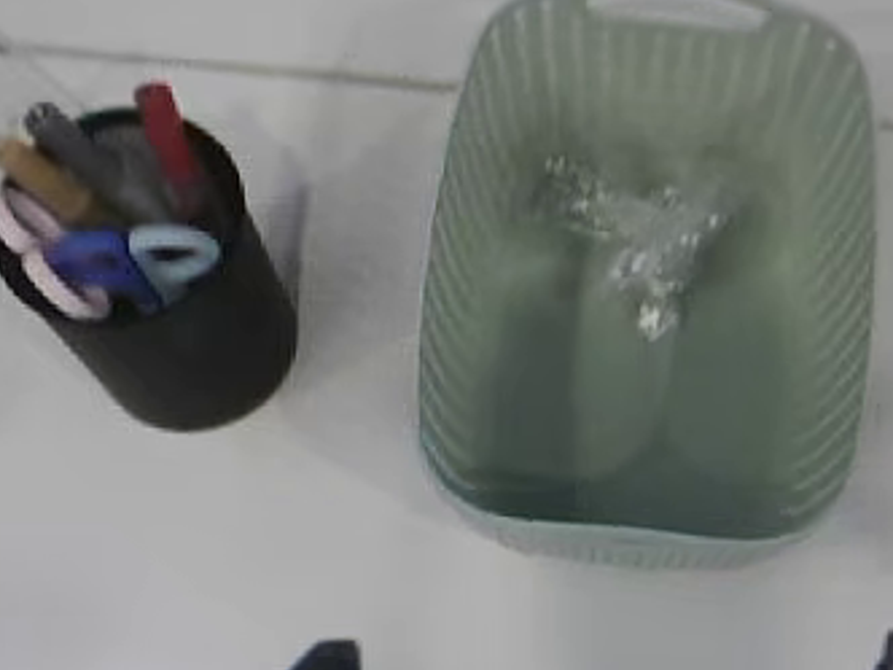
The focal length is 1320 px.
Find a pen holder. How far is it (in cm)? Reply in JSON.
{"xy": [160, 340], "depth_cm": 43.8}
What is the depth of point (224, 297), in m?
0.446
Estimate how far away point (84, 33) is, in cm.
58.4
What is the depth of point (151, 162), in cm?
47.1
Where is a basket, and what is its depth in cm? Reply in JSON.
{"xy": [461, 340], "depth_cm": 48.5}
